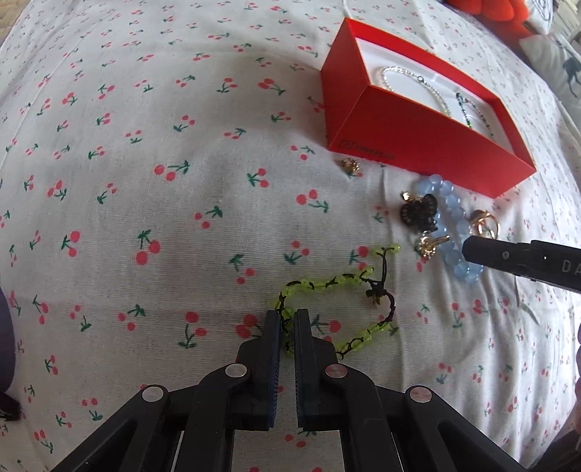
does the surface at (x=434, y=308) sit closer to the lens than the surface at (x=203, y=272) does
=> no
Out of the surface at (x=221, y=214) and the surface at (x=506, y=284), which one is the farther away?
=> surface at (x=506, y=284)
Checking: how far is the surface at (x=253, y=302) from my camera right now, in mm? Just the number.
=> 123
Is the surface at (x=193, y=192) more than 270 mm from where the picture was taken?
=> no
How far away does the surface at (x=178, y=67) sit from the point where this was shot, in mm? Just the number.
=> 152
